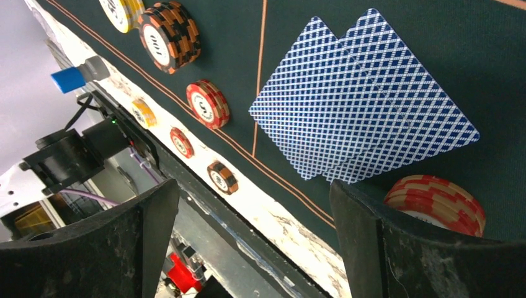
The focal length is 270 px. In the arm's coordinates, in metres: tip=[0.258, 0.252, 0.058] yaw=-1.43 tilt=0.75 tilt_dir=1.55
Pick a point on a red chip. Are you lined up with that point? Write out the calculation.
Red chip: at (208, 103)
Where the gripper would land if lowered straight down: (301, 146)
Error right in the image ≈ -0.078 m
Error up in the image ≈ 0.002 m
Image right, in the arm's axes = (cos(yaw), sin(yaw)) = (cos(-1.43), sin(-1.43)) = (0.140, -0.990)
Image up, in the arm's axes = (-sin(yaw), cos(yaw)) = (0.990, 0.140)
Move = error right · image right + error up · image up = -0.078 · (0.140, -0.990) + 0.002 · (0.990, 0.140) = (-0.009, 0.077) m
Target = tip + move = (0.258, 0.252) + (-0.009, 0.077) = (0.249, 0.329) m
Length of the move = √((-0.009)² + 0.077²) = 0.078 m
Lined up (within 0.02 m)? 0.078 ≥ 0.02, so no
